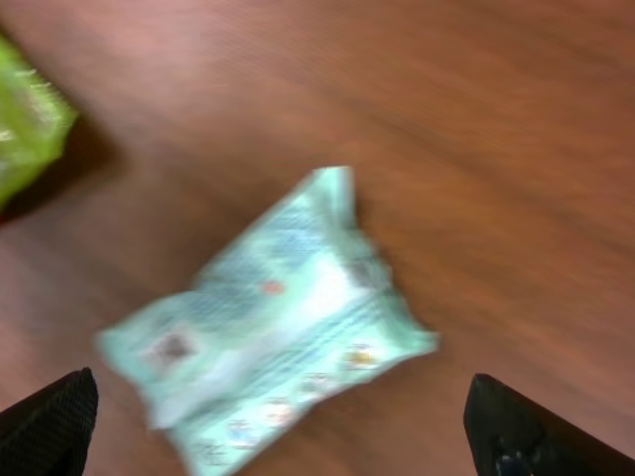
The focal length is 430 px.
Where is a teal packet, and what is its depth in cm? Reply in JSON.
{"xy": [291, 324], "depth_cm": 17.4}
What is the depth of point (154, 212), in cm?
20.8
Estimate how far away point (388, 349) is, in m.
0.17
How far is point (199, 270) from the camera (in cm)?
20.2
